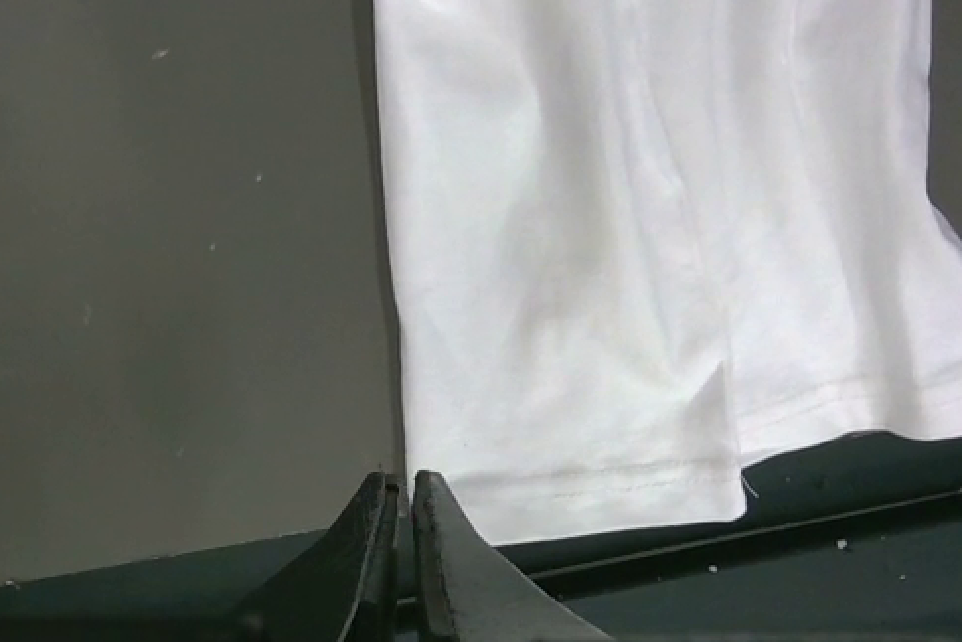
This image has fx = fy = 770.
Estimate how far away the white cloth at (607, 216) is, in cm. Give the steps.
Physical size ≈ 16.0 cm
Edges: (389, 234), (924, 190)
Size in pixels = √((924 − 389)² + (234 − 190)²) = 537 px
Distance = focal length × physical size ÷ size in pixels = 770 × 16.0 ÷ 537 = 22.9 cm
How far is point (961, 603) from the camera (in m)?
0.305
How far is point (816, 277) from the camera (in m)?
0.248
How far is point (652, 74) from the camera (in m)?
0.224
